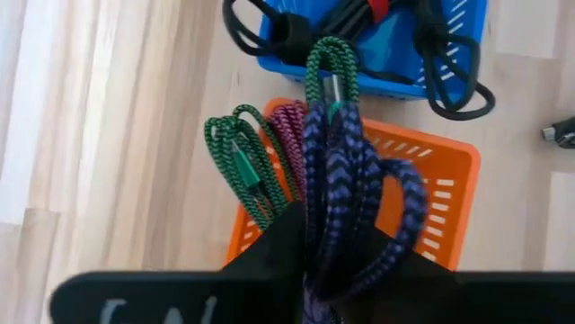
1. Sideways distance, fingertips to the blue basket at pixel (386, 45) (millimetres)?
Lining my fingers up with the blue basket at pixel (386, 45) takes a sideways move of 58 millimetres right.
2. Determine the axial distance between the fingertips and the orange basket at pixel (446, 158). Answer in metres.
Along the tool axis, the orange basket at pixel (446, 158) sits beyond the tool tip by 0.051 metres.
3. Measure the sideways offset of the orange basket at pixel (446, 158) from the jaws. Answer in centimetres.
Measured sideways from the fingers, the position of the orange basket at pixel (446, 158) is 7.3 centimetres right.
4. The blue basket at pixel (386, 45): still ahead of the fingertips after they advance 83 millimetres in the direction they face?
Yes
